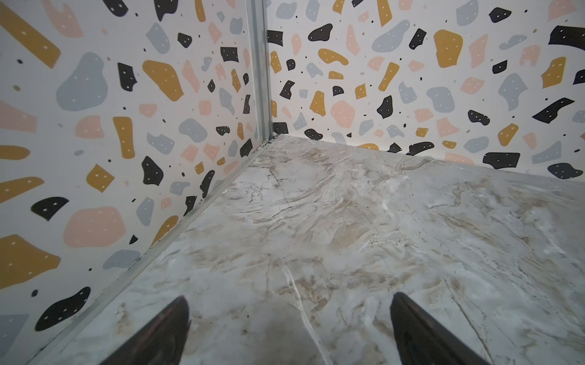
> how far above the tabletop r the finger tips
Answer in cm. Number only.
11.2
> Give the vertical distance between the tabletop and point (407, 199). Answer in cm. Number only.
0.0
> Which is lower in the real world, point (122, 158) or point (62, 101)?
point (122, 158)
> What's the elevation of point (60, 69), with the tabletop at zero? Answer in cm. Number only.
18.2
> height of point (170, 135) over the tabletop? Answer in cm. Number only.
8.5
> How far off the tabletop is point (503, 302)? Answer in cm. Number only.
0.0
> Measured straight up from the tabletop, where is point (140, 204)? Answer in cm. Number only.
2.2
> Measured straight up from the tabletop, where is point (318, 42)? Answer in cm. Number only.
18.5
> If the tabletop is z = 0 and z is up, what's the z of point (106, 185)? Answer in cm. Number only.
6.7
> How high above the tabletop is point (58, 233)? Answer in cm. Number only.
4.9
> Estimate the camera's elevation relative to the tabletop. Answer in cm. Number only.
21.0
